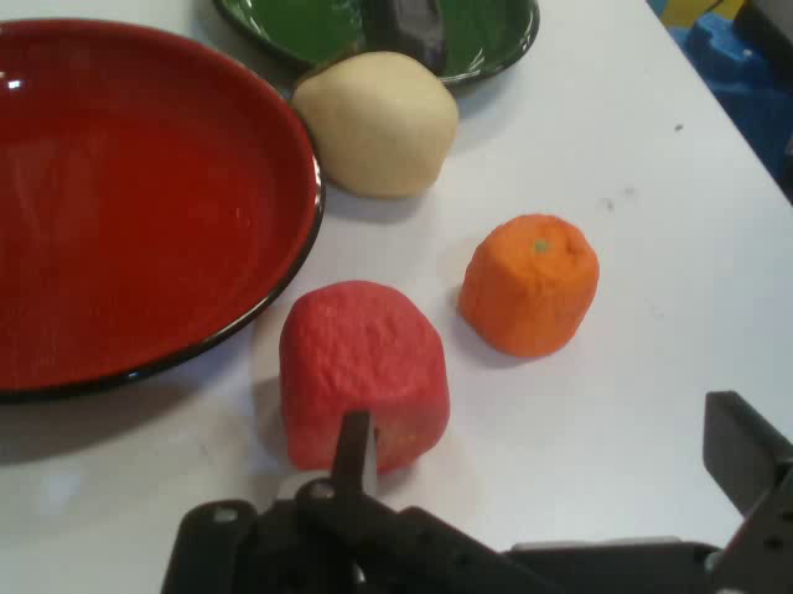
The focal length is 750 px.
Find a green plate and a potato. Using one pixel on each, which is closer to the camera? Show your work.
Green plate: at (491, 34), depth ≈ 53.2 cm
Potato: at (381, 118), depth ≈ 37.2 cm
Depths: 37.2 < 53.2
Answer: potato
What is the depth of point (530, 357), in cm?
36.1
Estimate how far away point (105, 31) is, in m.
0.404
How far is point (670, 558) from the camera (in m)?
0.107
